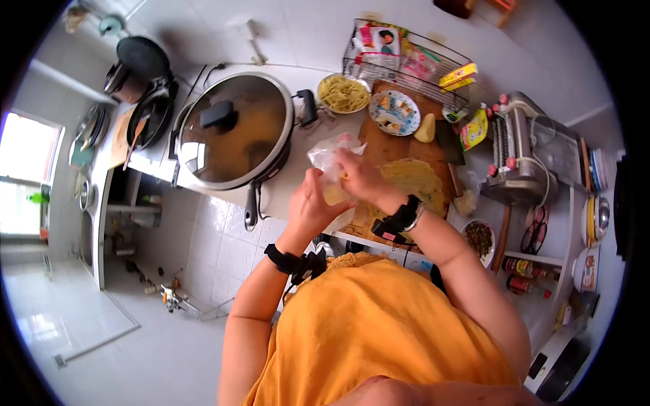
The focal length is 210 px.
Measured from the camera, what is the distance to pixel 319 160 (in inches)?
17.02

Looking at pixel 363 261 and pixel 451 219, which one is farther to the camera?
pixel 451 219

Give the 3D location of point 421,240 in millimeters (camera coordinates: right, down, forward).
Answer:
(210, 63, 364)

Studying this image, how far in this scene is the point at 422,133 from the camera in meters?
0.573

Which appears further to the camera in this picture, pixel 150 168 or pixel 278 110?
pixel 150 168

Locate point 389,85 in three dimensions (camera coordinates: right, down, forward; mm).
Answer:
(274, -442, 615)

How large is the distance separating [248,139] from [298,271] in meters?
0.356

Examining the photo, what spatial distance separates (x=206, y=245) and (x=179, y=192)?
1.632 ft

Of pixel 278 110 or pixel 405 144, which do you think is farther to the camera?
pixel 405 144

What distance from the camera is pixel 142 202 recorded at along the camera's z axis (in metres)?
1.366

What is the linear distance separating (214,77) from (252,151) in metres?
0.584

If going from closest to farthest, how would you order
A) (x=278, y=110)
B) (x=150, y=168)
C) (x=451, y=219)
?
(x=278, y=110) → (x=451, y=219) → (x=150, y=168)

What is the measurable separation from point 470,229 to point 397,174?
347 millimetres

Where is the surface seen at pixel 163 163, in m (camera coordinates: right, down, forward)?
(-0.724, -0.217, 0.798)

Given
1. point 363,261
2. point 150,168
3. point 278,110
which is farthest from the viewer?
point 150,168

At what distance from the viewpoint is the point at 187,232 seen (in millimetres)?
1483

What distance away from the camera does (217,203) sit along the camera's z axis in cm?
150.7

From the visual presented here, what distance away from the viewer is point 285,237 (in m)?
0.359

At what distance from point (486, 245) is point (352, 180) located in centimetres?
62.4

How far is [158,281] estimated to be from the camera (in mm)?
1253

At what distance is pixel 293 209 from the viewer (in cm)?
36.9

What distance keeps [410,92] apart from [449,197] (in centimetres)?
39.3

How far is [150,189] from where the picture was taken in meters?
1.350
